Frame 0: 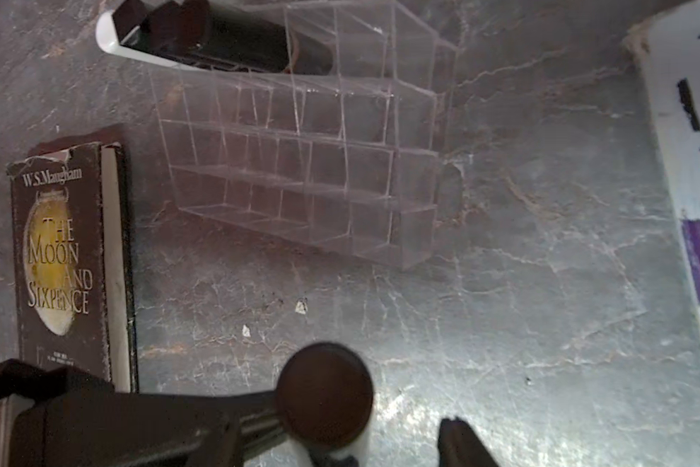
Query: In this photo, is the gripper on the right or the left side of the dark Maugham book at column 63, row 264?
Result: right
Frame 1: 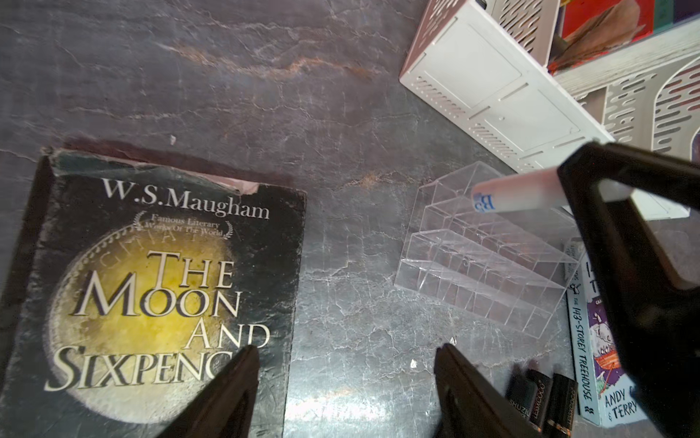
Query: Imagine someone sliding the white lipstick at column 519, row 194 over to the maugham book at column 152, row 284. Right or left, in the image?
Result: left
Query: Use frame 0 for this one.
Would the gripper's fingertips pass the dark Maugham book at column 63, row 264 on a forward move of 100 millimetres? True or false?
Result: false
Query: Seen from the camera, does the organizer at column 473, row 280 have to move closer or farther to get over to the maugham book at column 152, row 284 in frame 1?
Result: closer
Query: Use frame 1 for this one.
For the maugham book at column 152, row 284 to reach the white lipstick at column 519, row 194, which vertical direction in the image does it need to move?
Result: up
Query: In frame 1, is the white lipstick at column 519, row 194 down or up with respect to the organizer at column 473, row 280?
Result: up
